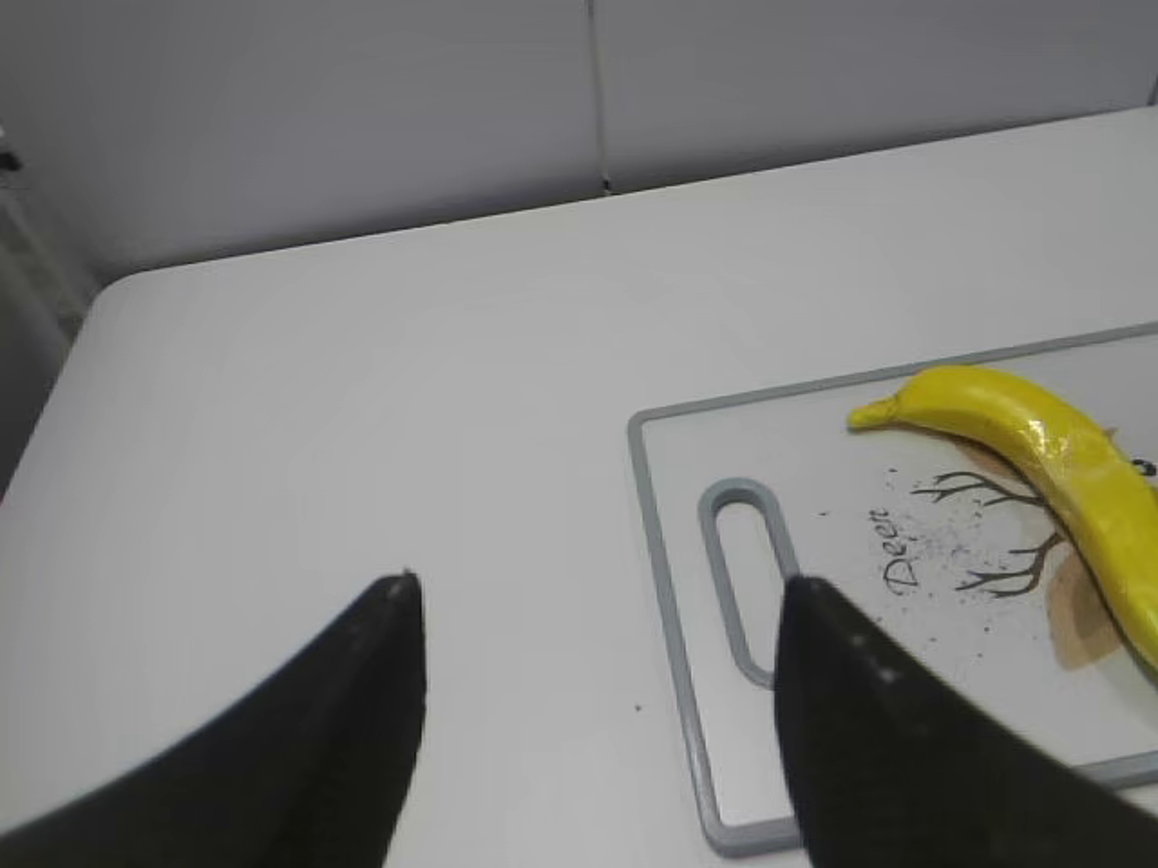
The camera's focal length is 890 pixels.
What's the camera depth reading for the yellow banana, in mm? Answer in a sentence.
The yellow banana lies at roughly 387 mm from the camera.
